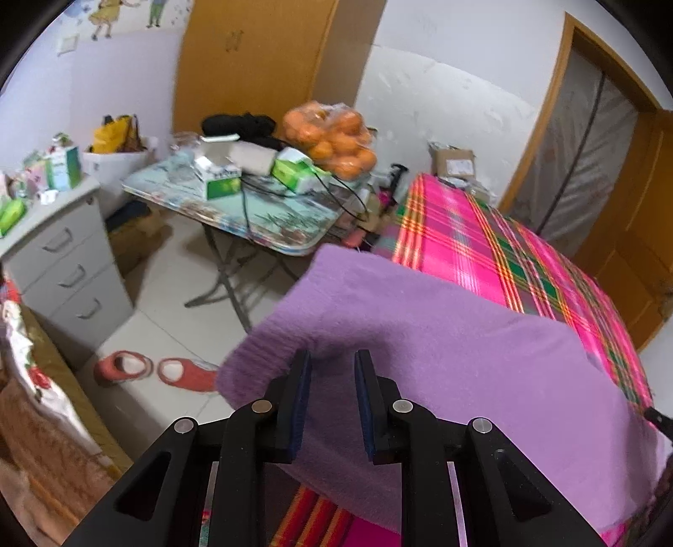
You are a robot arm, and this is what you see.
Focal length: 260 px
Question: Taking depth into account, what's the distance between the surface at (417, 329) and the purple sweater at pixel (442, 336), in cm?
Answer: 1.9 centimeters

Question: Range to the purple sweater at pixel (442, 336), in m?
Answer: 0.159 meters

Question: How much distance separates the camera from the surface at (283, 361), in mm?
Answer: 121 millimeters

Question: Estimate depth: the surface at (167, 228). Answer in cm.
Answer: 124.8 centimeters

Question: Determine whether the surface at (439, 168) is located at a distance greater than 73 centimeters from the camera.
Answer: yes

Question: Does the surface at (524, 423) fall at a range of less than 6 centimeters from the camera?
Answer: no

